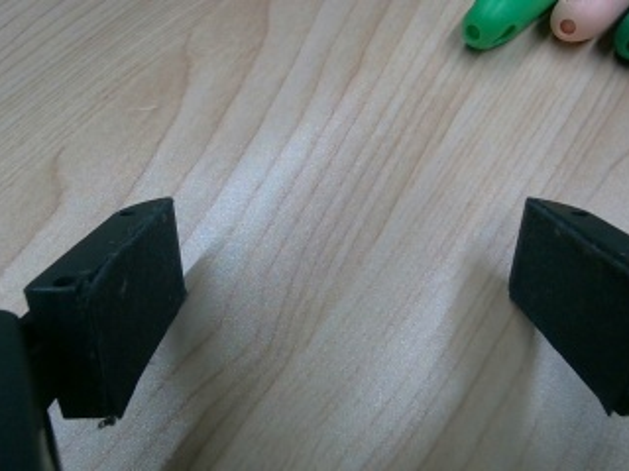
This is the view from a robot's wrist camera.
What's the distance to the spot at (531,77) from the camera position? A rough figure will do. 0.13 m
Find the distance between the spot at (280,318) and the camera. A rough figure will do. 0.10 m
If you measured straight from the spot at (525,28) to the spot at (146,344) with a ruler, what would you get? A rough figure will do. 0.13 m
